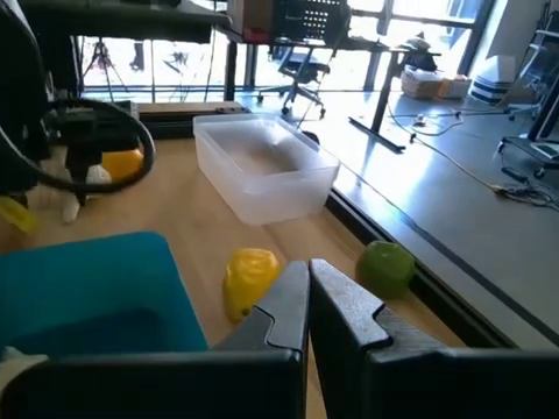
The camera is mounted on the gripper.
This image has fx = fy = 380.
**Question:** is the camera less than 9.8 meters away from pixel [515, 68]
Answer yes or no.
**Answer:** Yes.

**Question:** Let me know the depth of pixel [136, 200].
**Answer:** Around 43.3 centimeters.

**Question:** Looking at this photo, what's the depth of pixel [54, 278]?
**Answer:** Around 25.6 centimeters.

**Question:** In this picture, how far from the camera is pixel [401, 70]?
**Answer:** Around 448.0 centimeters.

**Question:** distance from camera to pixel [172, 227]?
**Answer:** Around 39.9 centimeters.

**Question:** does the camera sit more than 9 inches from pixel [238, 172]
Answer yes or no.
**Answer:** Yes.

